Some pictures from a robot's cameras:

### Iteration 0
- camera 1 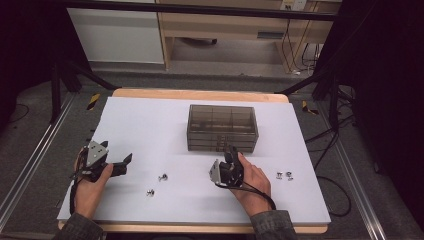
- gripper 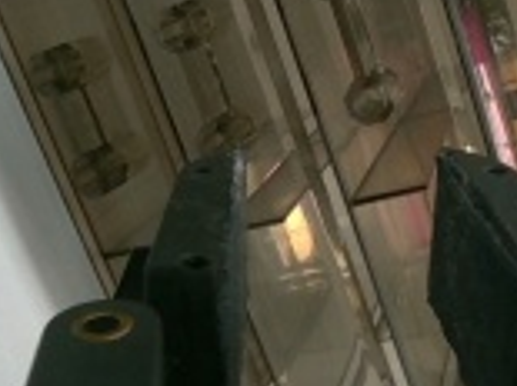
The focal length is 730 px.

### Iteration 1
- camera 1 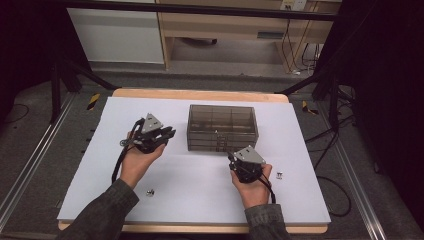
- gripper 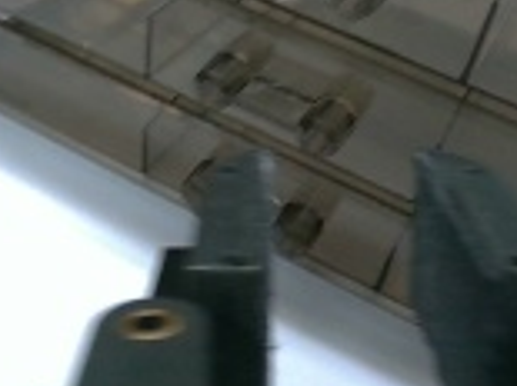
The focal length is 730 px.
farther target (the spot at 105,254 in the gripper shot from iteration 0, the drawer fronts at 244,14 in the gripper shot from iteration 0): the spot at 105,254 in the gripper shot from iteration 0
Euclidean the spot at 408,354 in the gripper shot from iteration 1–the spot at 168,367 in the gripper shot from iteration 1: 0.125 metres
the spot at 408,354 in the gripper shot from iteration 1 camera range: 0.179 metres
